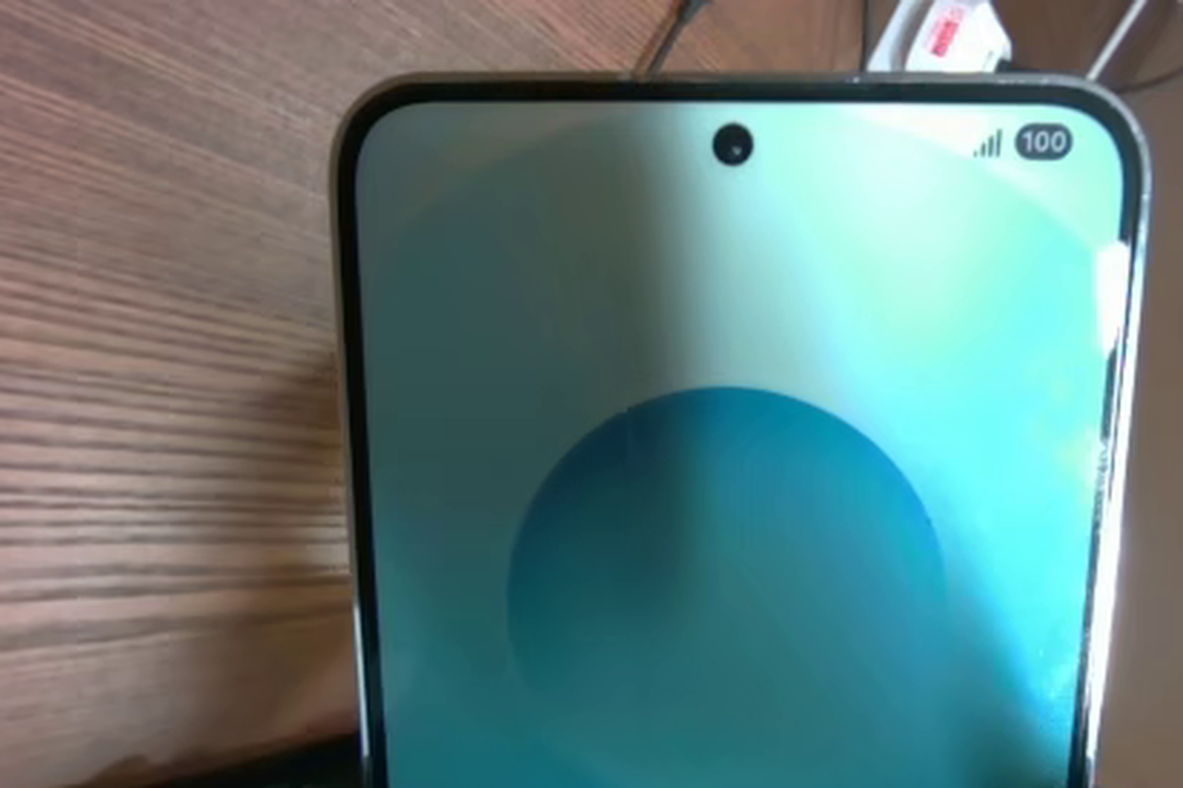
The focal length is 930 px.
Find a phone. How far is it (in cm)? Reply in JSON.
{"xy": [740, 305], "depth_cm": 8.0}
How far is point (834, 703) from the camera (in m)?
0.087
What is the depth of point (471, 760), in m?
0.088
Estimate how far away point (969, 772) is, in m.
0.088
